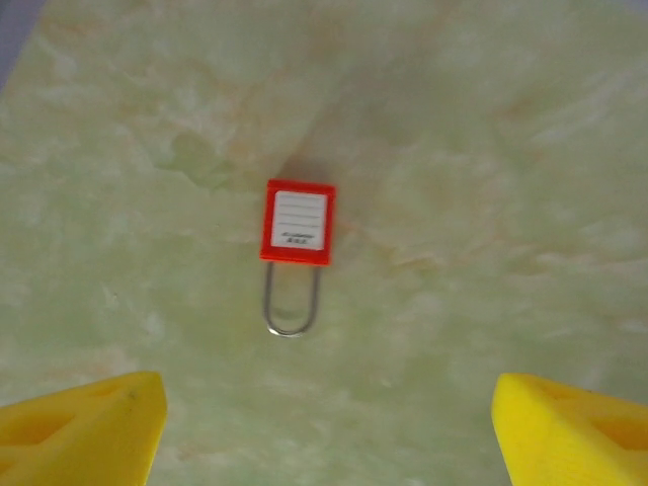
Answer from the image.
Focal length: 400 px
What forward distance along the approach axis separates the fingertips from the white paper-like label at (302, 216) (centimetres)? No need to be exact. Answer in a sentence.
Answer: Only counting the approach direction, the white paper-like label at (302, 216) is forward of the fingertip plane by 13 cm.
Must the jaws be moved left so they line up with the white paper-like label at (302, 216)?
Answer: yes
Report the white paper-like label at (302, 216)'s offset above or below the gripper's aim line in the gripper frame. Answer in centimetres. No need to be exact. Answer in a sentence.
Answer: The TCP, moving up or down in the gripper frame to center on the white paper-like label at (302, 216), needs to go 2 cm down.
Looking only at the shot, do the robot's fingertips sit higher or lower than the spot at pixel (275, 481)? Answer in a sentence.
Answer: The robot's fingertips are higher in the shot.
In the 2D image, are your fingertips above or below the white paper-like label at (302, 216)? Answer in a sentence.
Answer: In the 2D image, the fingertips are below the white paper-like label at (302, 216).
